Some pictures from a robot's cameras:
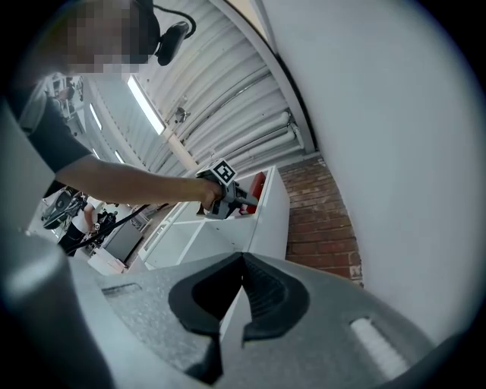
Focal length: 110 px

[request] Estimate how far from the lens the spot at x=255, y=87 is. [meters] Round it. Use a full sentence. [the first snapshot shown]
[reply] From the lens, the spot at x=255, y=87 is about 1.10 metres away.
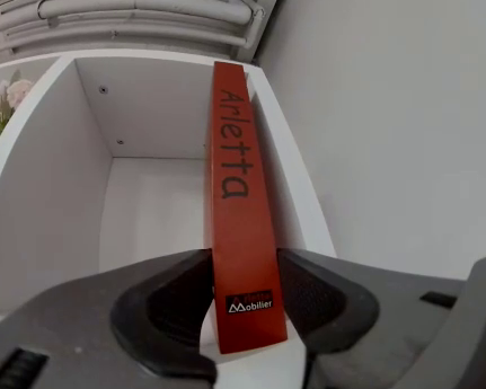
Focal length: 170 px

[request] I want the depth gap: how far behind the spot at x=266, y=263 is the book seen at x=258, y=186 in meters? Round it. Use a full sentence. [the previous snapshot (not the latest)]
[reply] From the viewpoint, the book seen at x=258, y=186 is farther than the spot at x=266, y=263 by approximately 0.40 metres.
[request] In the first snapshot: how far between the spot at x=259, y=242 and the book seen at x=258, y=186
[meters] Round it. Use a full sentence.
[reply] A straight line from the spot at x=259, y=242 to the book seen at x=258, y=186 would be 0.25 metres long.
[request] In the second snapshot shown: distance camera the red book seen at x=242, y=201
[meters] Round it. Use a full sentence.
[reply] In camera coordinates, the red book seen at x=242, y=201 has a depth of 0.11 metres.
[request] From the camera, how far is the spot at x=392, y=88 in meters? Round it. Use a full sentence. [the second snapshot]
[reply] The camera sees the spot at x=392, y=88 at a depth of 0.28 metres.
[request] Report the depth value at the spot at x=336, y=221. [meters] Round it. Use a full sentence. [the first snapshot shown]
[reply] The spot at x=336, y=221 has a depth from the camera of 0.48 metres.
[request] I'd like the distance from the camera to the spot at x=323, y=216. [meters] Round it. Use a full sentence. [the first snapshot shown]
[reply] From the lens, the spot at x=323, y=216 is about 0.55 metres away.
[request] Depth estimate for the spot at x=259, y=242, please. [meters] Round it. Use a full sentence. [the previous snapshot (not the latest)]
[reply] The spot at x=259, y=242 appears at a camera distance of 0.29 metres.
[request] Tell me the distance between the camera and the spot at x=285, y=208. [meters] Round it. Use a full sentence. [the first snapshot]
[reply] The distance from the camera to the spot at x=285, y=208 is 0.57 metres.
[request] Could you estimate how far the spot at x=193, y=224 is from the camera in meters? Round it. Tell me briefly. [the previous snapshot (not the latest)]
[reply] The depth of the spot at x=193, y=224 is 0.60 metres.
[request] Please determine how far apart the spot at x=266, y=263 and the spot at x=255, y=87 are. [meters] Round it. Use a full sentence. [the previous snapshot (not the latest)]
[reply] The actual distance between the spot at x=266, y=263 and the spot at x=255, y=87 is close to 1.68 metres.
